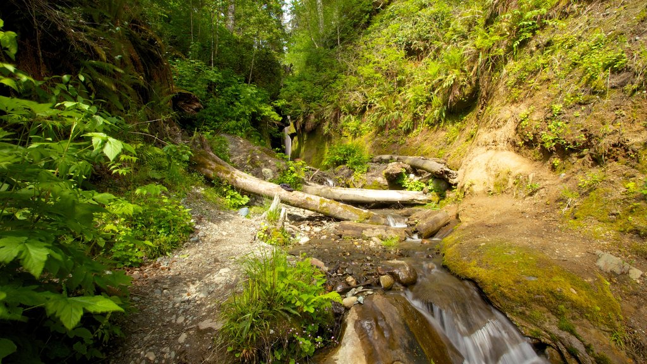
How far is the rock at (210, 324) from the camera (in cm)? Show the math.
Endpoints: (198, 324), (222, 324)
Physical size ≈ 23.7 cm
Apparent size = 222 − 198 = 24 px
Focal length ≈ 250 px
Depth = focal length × physical size / apparent size = 250 × 23.7 / 24 = 246.9 cm
